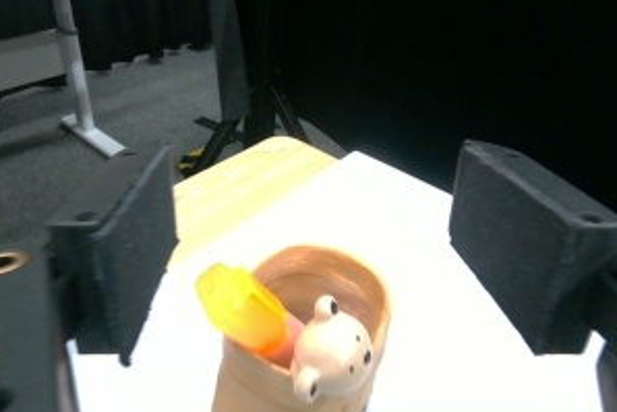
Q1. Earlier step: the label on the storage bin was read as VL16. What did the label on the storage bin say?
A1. The label on the storage bin said VL16.

Q2. To grasp the item located at column 243, row 309, what opening width is needed?
A2. About 2.1 centimeters

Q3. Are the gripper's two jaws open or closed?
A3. Open, spread wide apart

Q4. How far off is the cup located at column 259, row 404 from whoever took this picture?
A4. About 18.1 centimeters

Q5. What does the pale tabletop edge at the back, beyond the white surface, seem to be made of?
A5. Light-coloured wood

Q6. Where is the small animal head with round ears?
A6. The animal head is in the tan cup, next to the yellow-orange object.

